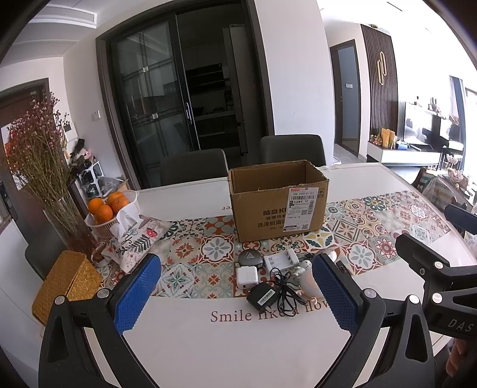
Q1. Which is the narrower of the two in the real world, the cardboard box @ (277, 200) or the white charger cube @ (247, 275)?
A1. the white charger cube

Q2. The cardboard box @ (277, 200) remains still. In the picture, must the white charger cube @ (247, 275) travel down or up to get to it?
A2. up

